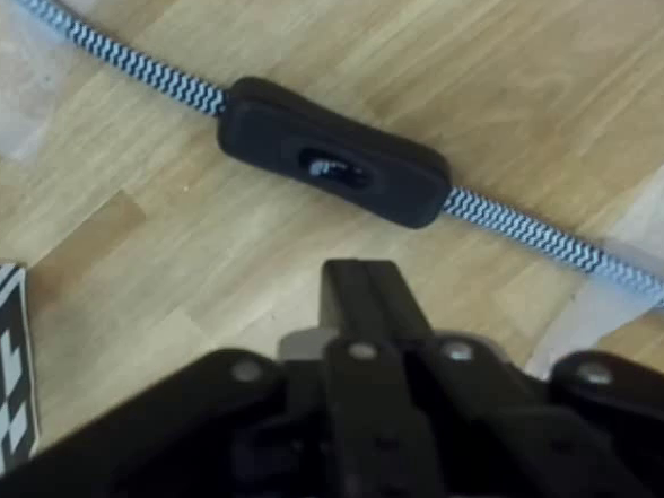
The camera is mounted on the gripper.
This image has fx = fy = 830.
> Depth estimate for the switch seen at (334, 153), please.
Approximately 19.9 cm.
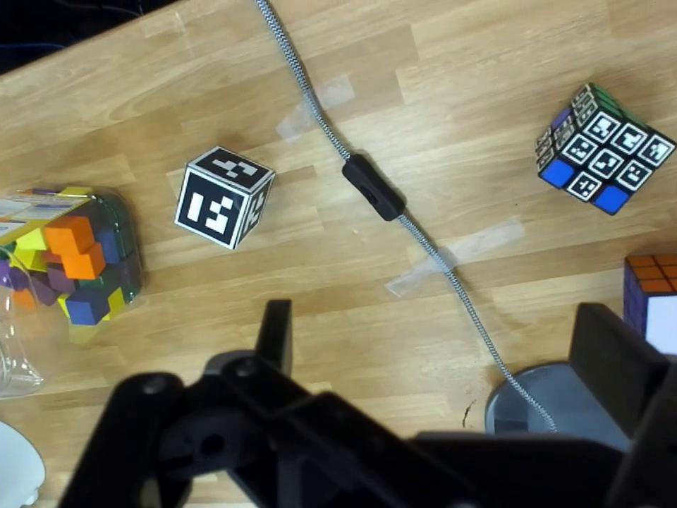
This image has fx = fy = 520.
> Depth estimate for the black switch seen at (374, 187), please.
Approximately 40.8 cm.
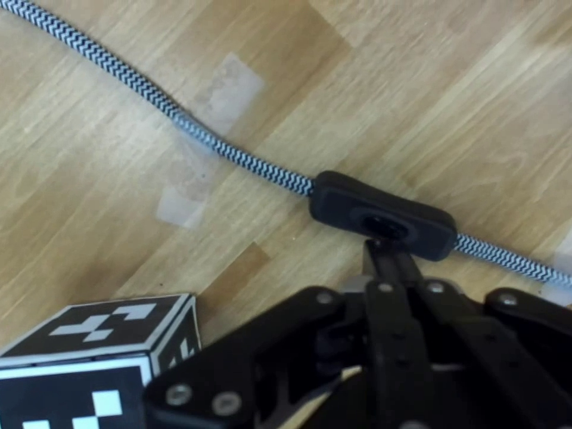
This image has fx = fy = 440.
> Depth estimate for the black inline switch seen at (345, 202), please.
Approximately 16.3 cm.
